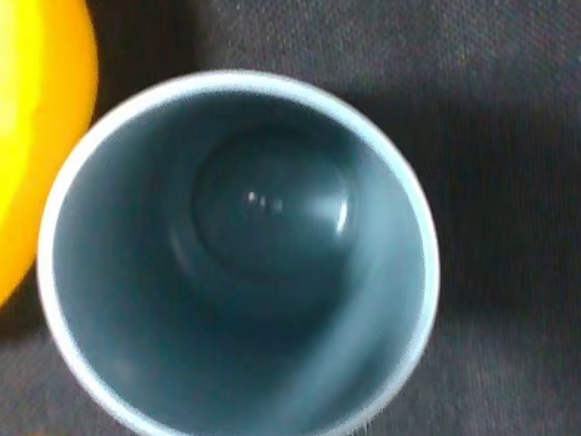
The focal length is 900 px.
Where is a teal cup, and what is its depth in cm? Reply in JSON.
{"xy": [240, 251], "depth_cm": 26.9}
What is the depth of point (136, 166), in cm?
20.6
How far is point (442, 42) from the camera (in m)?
0.259
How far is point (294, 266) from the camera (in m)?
0.270
